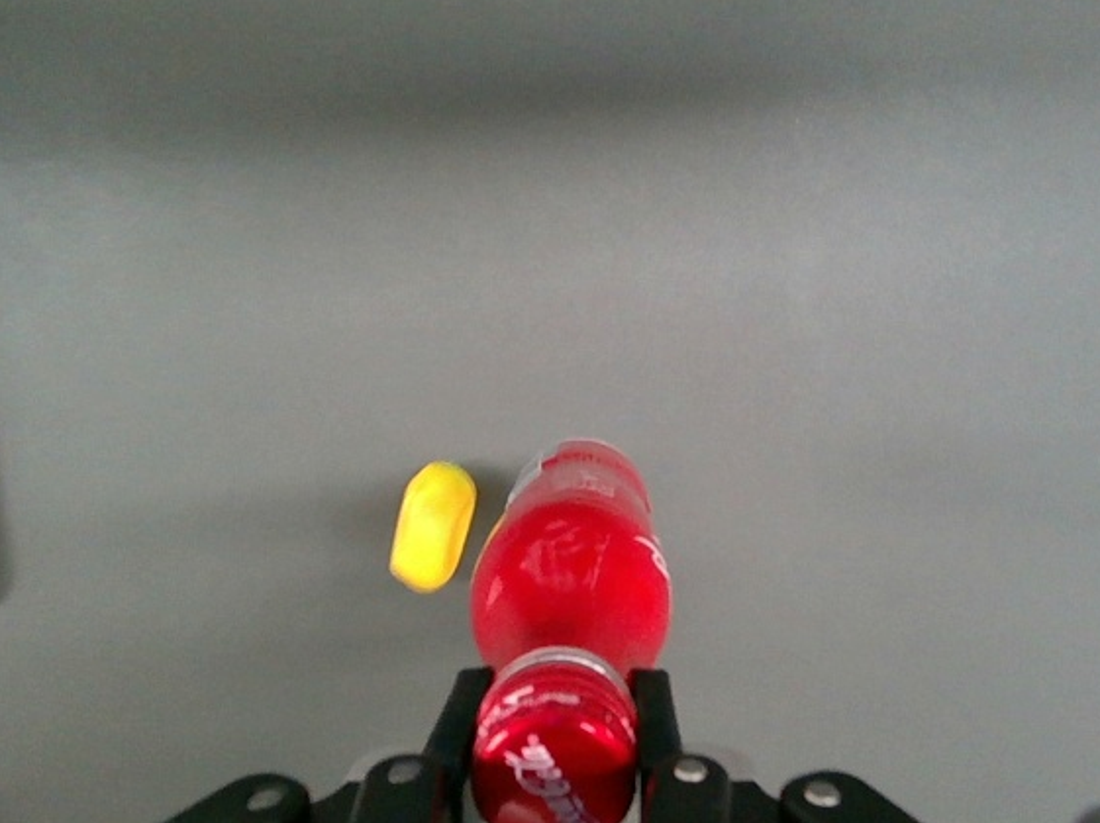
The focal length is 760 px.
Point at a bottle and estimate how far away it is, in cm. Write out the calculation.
Location: (573, 580)
Edge pixels: (479, 646), (661, 646)
Span in the image = 661 - 479 = 182 px
Physical span ≈ 4.1 cm
Depth = focal length * physical span / span in the image = 760 * 4.1 / 182 = 17.1 cm
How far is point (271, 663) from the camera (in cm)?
52.3
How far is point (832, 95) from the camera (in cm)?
47.0
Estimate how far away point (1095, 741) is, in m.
0.57
